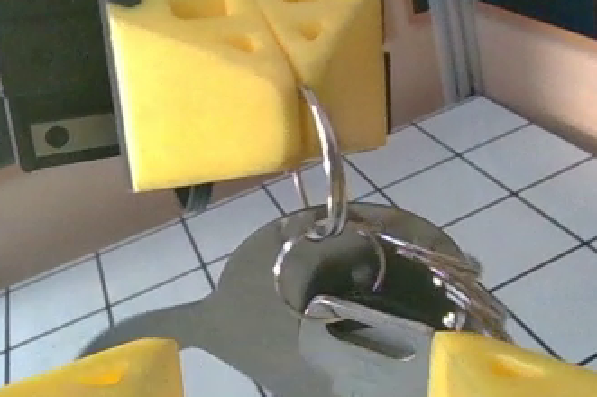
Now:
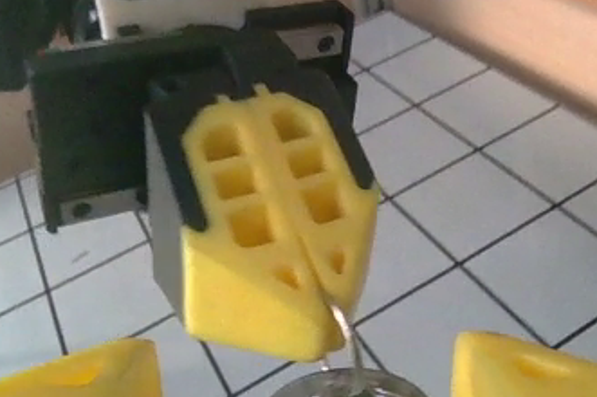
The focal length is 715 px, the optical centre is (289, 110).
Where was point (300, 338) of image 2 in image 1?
moved
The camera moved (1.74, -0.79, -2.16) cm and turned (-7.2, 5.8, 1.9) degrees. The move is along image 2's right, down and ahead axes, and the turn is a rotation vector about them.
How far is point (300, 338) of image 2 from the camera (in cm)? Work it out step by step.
Match in image 1: it moved, so can't triangulate
Depth ≈ 15.7 cm
